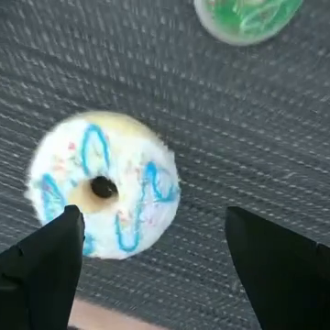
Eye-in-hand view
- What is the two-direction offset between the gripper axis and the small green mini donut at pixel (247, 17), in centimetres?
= right 4.5, then up 7.2
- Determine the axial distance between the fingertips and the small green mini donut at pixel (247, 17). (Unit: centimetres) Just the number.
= 5.7
